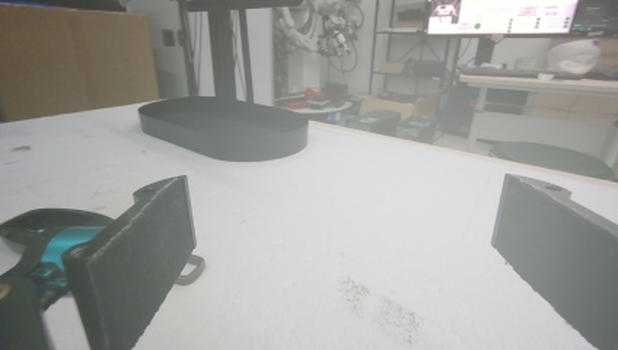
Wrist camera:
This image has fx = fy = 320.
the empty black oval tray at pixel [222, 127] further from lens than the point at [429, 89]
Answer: No
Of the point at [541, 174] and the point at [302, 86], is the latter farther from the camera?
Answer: Yes
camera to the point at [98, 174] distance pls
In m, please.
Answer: 0.335 m
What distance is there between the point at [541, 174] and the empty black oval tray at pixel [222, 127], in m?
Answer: 0.435 m
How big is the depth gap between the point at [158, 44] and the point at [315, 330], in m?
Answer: 2.073 m
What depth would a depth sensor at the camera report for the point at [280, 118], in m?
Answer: 0.494 m
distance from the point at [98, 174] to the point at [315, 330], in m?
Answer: 0.297 m
